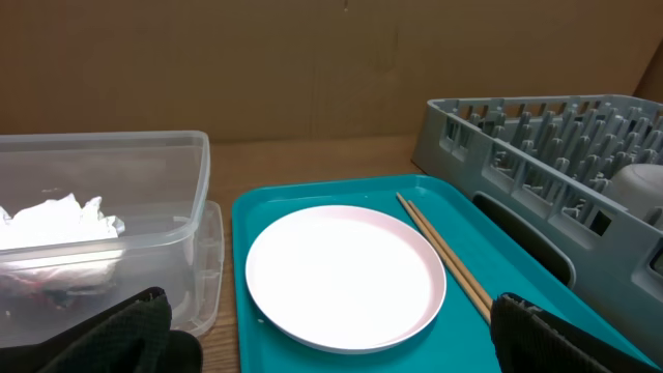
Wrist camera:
[request] The pale plate less wide than 10 in?
Options: Yes | No
[reply] Yes
[request] Please determine how far apart the chopstick near 472,289 and the pale plate near 346,280 are.
Options: 3 in | 5 in
[reply] 5 in
[request] Please report the distance between the lens and the teal tray.
Options: 11 in | 8 in
[reply] 11 in
